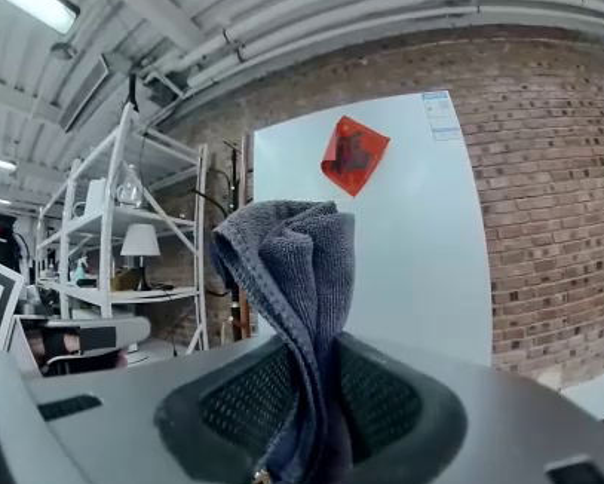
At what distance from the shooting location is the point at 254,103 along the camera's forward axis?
138.5 centimetres

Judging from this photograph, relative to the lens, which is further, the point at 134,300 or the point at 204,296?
the point at 204,296

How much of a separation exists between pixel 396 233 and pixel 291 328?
1.265 ft

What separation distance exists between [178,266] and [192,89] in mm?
1318

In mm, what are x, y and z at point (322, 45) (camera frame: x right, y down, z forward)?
(121, -1302, 1167)

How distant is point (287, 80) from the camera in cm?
129.4

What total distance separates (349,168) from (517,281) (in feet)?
3.172

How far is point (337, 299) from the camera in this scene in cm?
10.6

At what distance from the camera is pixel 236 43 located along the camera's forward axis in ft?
3.671

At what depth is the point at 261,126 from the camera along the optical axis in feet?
4.378

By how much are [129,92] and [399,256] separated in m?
1.777

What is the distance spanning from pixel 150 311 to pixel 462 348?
6.718 feet

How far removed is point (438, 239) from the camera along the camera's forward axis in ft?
1.301

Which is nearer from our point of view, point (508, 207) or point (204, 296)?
point (508, 207)

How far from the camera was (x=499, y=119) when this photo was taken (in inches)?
31.12

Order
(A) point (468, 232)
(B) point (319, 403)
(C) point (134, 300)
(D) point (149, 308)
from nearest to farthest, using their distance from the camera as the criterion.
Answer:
(B) point (319, 403), (A) point (468, 232), (C) point (134, 300), (D) point (149, 308)

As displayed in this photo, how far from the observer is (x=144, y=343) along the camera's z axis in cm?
139.6

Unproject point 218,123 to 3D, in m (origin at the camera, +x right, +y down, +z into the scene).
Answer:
(-0.635, -0.872, 1.501)

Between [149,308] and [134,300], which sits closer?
[134,300]

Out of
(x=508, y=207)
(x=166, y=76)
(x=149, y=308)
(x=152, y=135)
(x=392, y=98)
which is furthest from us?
(x=149, y=308)

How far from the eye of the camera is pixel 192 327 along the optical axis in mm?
1462

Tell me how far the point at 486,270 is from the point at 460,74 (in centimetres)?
120.5

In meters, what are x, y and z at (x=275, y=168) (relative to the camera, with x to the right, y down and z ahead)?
(-0.069, -0.183, 0.542)
